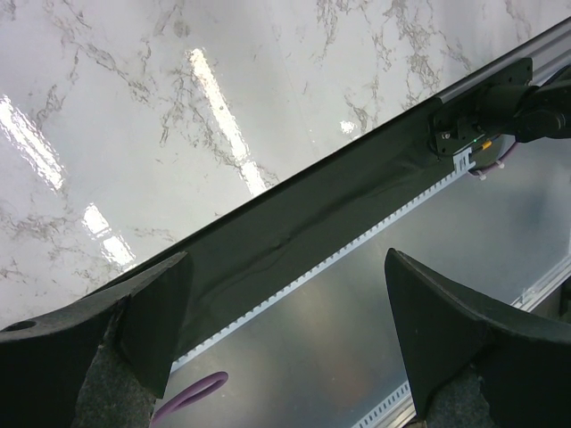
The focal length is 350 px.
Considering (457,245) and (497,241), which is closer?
(457,245)

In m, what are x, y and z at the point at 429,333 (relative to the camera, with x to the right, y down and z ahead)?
(0.040, 0.034, 0.101)

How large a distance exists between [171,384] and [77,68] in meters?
0.34

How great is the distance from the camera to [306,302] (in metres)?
0.45

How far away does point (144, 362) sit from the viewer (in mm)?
101

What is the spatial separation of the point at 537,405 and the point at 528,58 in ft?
1.89

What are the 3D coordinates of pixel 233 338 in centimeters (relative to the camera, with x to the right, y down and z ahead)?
(-6.8, 14.7, 41.7)

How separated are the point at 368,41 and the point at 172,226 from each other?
281 mm

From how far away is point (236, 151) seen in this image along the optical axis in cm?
34.4

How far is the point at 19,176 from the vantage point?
10.55 inches

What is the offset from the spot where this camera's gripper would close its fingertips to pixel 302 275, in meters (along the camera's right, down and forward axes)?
(0.016, 0.056, 0.283)

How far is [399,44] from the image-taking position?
0.39 m

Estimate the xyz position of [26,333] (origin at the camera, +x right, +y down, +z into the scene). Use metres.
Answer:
(-0.050, 0.022, 0.065)

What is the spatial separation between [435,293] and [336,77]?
1.051ft

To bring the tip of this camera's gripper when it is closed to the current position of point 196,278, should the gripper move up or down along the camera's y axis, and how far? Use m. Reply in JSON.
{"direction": "down", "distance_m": 0.048}

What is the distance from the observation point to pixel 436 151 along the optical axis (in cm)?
46.3

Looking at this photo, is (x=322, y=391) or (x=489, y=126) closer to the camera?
(x=489, y=126)

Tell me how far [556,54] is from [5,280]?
750 mm

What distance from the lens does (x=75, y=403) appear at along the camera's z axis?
0.07 m

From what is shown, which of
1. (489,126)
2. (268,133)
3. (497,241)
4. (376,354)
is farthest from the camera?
(497,241)

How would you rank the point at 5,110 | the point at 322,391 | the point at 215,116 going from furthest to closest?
the point at 322,391, the point at 215,116, the point at 5,110

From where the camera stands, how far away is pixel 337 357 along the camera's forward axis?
521 millimetres

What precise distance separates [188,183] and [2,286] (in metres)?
0.17

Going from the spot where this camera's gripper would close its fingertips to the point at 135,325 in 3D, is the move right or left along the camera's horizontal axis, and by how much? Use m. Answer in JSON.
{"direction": "left", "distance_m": 0.041}

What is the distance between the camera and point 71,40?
0.26 meters

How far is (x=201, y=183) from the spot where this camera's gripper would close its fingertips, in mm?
213
